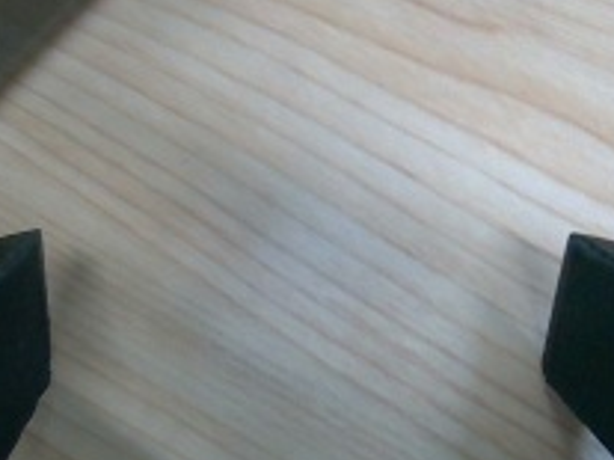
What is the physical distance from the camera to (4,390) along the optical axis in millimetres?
73

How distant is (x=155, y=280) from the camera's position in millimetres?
108

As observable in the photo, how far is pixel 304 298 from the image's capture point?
0.109m

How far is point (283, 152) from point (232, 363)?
4.2 cm

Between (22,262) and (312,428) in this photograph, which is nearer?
(22,262)

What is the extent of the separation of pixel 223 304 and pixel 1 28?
0.268 feet

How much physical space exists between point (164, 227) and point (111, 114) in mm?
29

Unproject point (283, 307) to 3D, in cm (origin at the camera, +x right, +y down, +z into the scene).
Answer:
(-0.4, 1.3, 10.8)

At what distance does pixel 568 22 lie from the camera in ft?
0.476

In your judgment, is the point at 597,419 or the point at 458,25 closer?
the point at 597,419

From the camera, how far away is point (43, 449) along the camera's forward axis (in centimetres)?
9.3

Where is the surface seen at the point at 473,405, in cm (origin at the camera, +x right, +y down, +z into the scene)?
(2.5, 2.7, 10.3)

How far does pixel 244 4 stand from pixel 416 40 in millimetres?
38

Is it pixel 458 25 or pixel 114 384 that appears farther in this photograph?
pixel 458 25

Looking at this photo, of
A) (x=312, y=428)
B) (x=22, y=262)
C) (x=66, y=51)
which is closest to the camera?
(x=22, y=262)

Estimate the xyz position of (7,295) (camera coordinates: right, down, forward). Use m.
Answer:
(-0.036, 0.008, 0.073)

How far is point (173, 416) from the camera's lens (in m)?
0.098

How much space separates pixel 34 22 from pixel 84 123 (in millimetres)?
31

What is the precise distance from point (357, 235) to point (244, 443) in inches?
1.61

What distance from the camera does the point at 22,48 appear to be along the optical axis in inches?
5.18

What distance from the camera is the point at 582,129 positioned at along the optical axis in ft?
0.430

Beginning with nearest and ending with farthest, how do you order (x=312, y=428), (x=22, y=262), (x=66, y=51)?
(x=22, y=262), (x=312, y=428), (x=66, y=51)

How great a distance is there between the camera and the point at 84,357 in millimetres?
101
